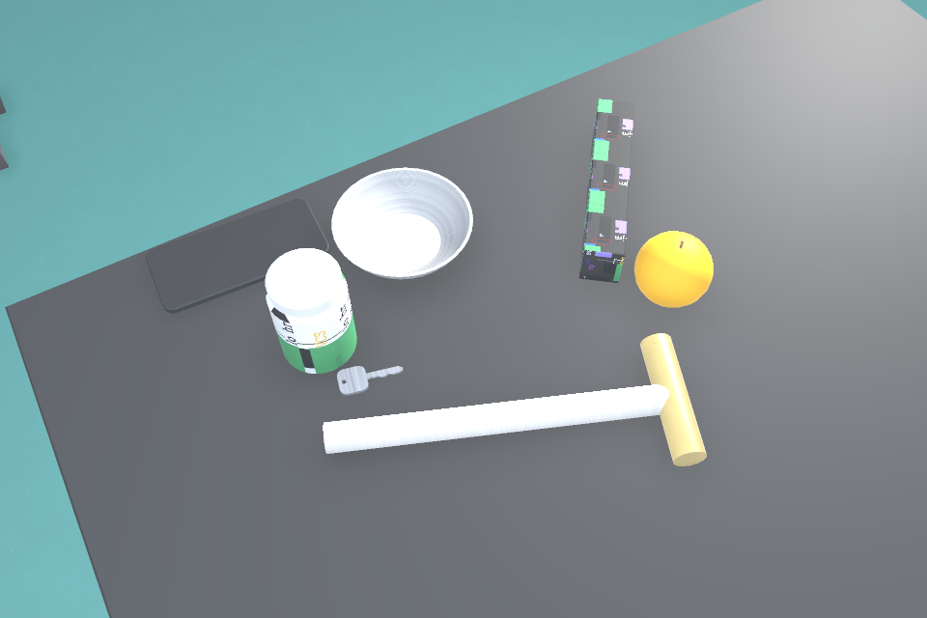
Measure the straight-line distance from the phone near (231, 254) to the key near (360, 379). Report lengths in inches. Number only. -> 7
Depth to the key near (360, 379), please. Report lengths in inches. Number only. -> 30
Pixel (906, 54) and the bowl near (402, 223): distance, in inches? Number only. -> 24
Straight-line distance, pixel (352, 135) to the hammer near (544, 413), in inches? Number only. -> 61
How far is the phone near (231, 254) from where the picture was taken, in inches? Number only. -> 32
